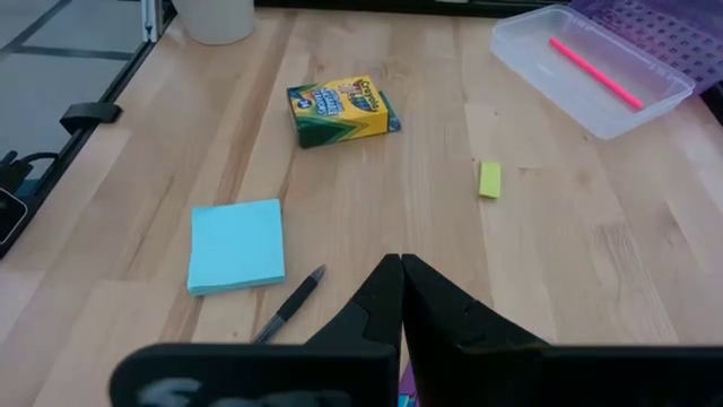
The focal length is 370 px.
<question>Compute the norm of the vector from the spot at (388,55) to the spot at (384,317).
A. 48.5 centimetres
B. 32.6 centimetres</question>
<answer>A.</answer>
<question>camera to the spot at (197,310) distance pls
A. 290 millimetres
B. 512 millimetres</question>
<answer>A.</answer>
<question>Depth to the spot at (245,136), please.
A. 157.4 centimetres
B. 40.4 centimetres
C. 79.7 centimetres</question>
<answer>B.</answer>
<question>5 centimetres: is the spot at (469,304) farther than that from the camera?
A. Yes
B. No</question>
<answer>A.</answer>
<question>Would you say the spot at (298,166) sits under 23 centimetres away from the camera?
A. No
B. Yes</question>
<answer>A.</answer>
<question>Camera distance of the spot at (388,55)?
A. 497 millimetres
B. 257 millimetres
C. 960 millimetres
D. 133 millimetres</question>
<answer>A.</answer>
